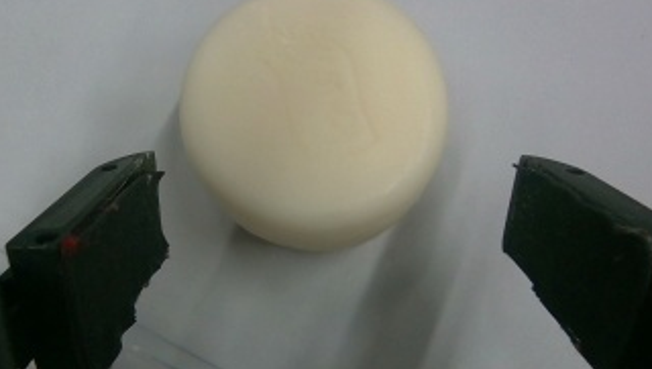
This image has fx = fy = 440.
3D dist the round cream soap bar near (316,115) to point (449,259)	6.1 centimetres
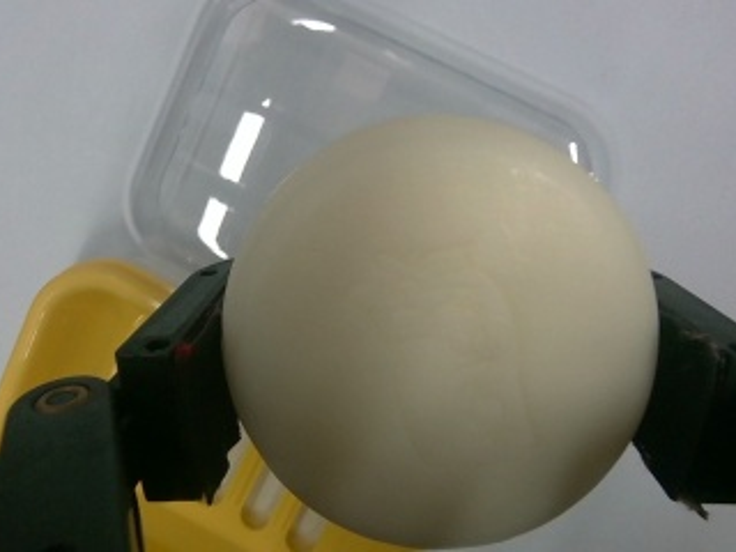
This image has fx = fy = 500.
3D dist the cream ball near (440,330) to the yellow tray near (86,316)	12.8 centimetres
